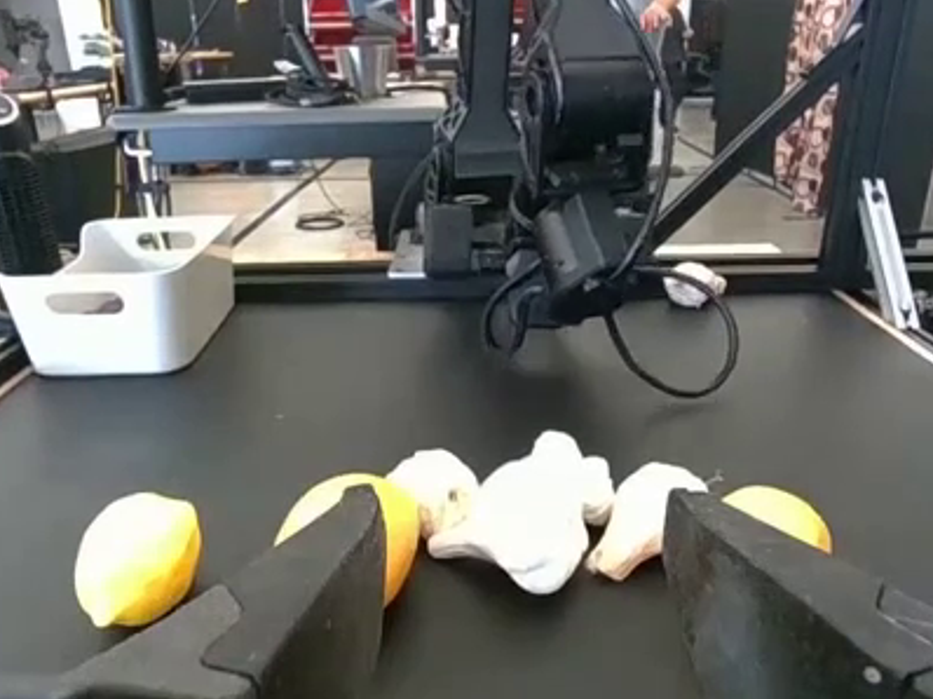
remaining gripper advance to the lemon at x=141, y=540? 18.9 cm
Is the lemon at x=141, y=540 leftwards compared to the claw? Yes
